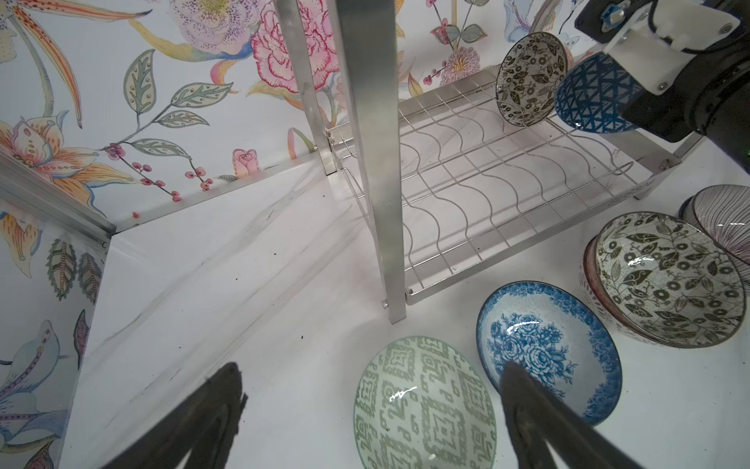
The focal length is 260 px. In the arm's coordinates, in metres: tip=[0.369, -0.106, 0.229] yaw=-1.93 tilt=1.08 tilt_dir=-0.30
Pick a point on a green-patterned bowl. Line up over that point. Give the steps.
Green-patterned bowl: at (423, 404)
Where the gripper would land: (394, 408)
Error right in the image ≈ 0.029 m
Error up in the image ≈ 0.002 m
Image right, in the arm's axes = (cos(yaw), sin(yaw)) = (cos(-1.93), sin(-1.93)) = (-0.352, -0.936)
Image up, in the arm's axes = (-sin(yaw), cos(yaw)) = (0.936, -0.352)
Move = error right × image right + error up × image up = 0.029 × (-0.352, -0.936) + 0.002 × (0.936, -0.352) = (-0.008, -0.028) m
Goal = tip + move = (0.369, -0.106) + (-0.008, -0.028) = (0.361, -0.134) m
Length of the move = √((-0.008)² + (-0.028)²) = 0.029 m
Lined up already (within 0.02 m)? 0.029 ≥ 0.02, so no
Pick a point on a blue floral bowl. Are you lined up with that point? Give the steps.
Blue floral bowl: at (537, 328)
Where the gripper would land: (394, 408)
Error right in the image ≈ 0.160 m
Error up in the image ≈ 0.065 m
Image right, in the arm's axes = (cos(yaw), sin(yaw)) = (cos(-1.93), sin(-1.93)) = (-0.352, -0.936)
Image up, in the arm's axes = (-sin(yaw), cos(yaw)) = (0.936, -0.352)
Move = error right × image right + error up × image up = 0.160 × (-0.352, -0.936) + 0.065 × (0.936, -0.352) = (0.005, -0.173) m
Goal = tip + move = (0.369, -0.106) + (0.005, -0.173) = (0.374, -0.279) m
Length of the move = √(0.005² + (-0.173)²) = 0.173 m
Lined up (within 0.02 m)? 0.173 ≥ 0.02, so no
